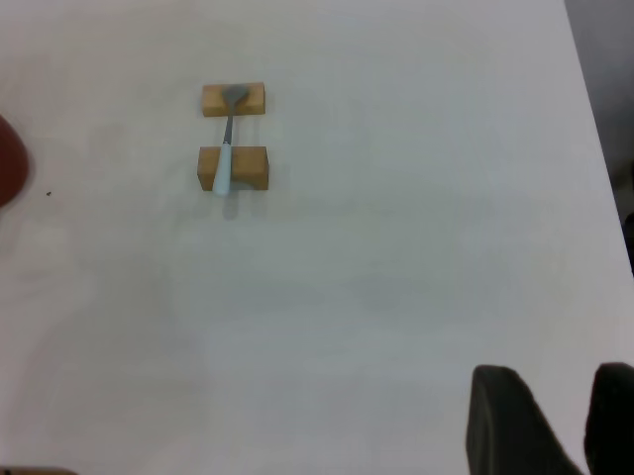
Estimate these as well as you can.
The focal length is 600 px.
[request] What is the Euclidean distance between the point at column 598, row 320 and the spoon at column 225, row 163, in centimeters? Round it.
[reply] 34 cm
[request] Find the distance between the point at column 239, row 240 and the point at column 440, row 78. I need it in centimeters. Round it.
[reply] 28 cm
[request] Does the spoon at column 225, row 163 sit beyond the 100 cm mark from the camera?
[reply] no
